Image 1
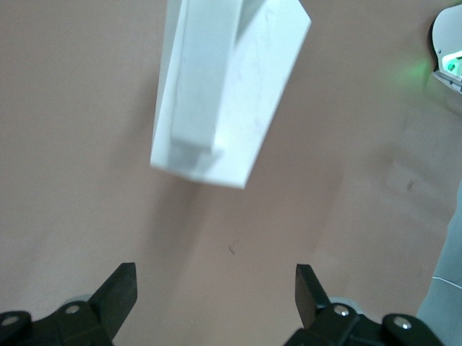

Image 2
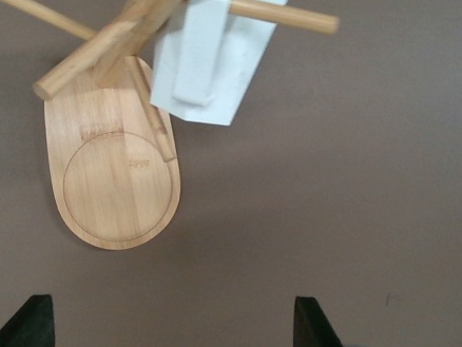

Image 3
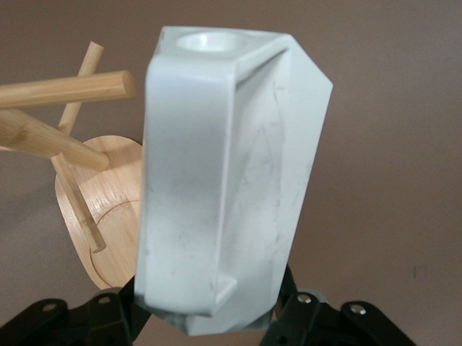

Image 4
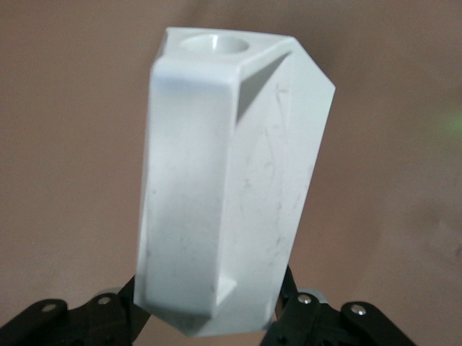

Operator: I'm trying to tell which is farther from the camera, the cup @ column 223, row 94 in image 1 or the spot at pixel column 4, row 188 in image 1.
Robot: It would be the spot at pixel column 4, row 188 in image 1.
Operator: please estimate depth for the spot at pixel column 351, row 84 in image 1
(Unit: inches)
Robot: It's about 23.9 in away.
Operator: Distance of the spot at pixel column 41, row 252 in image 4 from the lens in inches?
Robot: It's about 16.6 in away.
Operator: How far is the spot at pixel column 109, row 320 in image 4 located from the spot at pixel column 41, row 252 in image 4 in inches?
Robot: About 16.3 in, straight-line.
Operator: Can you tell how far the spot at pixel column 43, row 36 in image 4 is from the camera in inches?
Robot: Roughly 17.0 in.
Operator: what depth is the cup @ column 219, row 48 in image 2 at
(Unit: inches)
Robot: The cup @ column 219, row 48 in image 2 sits about 8.7 in away.
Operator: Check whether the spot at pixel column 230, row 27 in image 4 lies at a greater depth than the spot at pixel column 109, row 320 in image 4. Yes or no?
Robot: Yes
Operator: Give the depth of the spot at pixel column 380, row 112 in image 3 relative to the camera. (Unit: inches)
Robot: The depth is 18.0 in.
